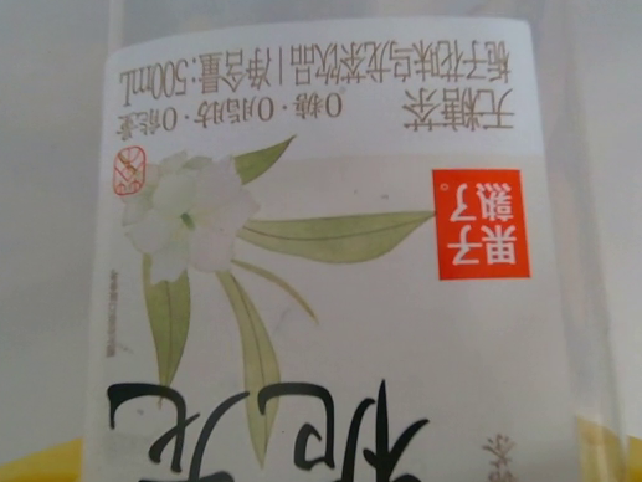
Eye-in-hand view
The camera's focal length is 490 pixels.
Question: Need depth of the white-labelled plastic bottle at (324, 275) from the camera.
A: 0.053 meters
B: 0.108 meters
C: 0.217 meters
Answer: A

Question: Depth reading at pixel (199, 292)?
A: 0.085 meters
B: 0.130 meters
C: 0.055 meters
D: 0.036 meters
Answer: C

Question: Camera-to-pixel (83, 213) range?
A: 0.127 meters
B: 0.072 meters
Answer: A

